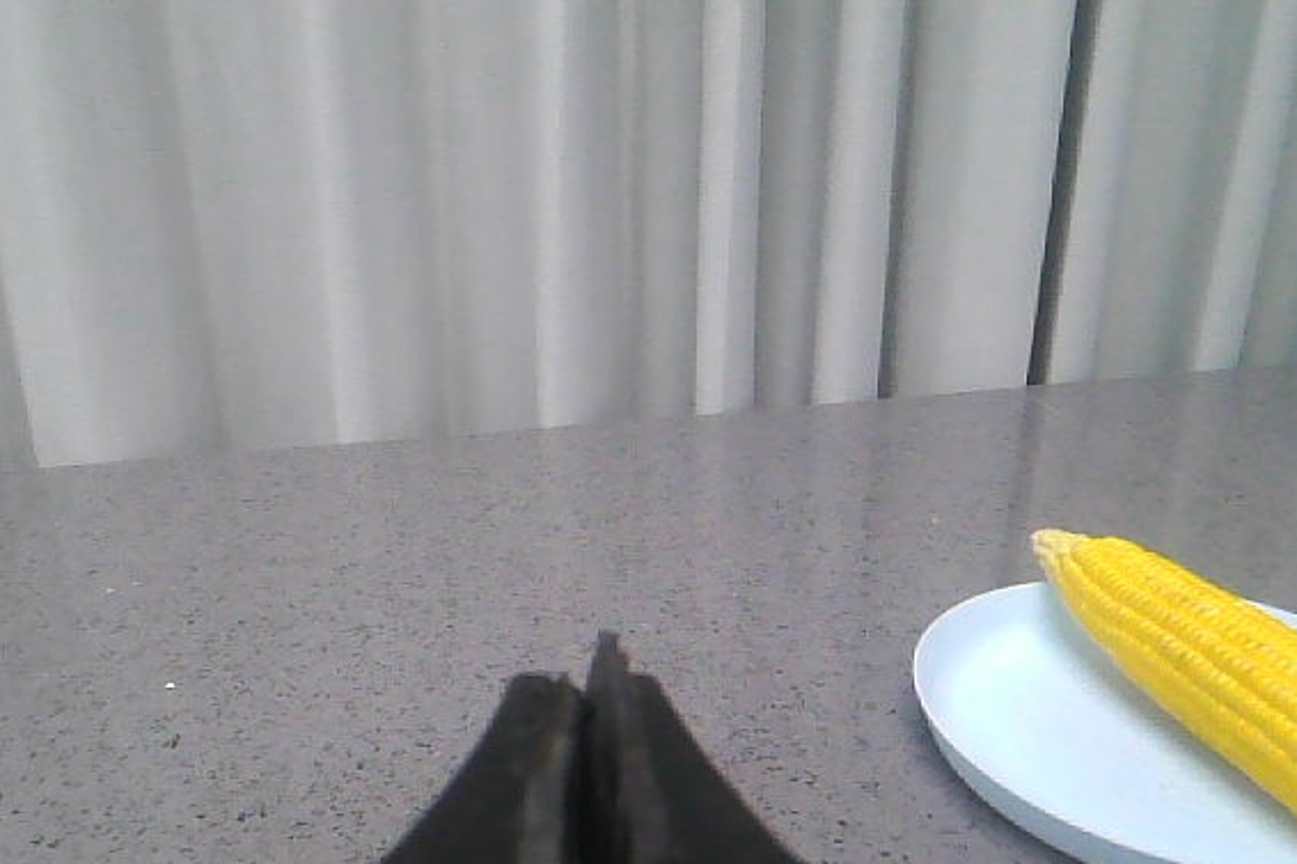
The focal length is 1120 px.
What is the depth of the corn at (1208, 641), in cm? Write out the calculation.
Real size: about 4.6 cm
Opposite edges: (1159, 703), (1241, 601)
Size in the image = sqrt((1241 - 1159)^2 + (703 - 601)^2) = 131 px
Depth = focal length * real size / size in the image = 1120 * 4.6 / 131 = 39.3 cm
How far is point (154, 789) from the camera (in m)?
0.398
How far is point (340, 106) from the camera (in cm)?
65.2
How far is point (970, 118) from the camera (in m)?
0.745
